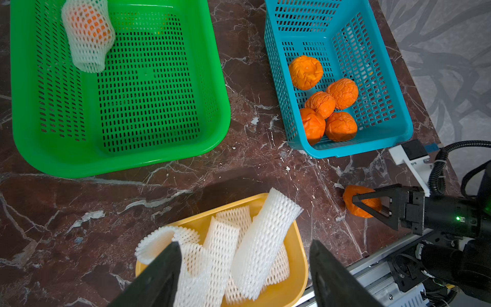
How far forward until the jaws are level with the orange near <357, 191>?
22.7 centimeters
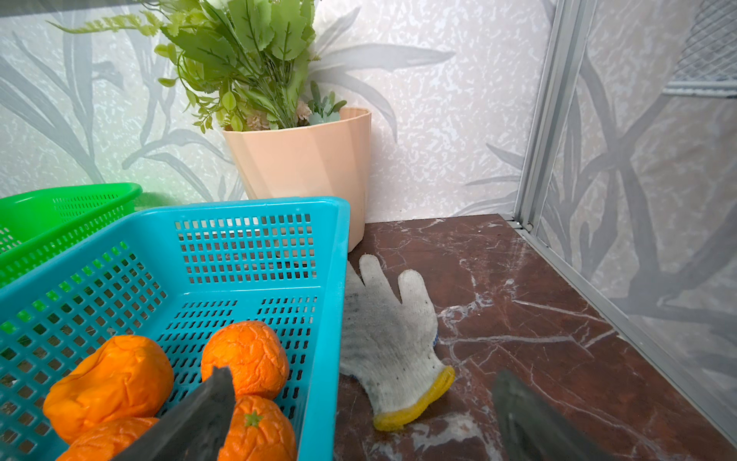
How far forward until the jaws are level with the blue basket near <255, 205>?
20.7 centimeters
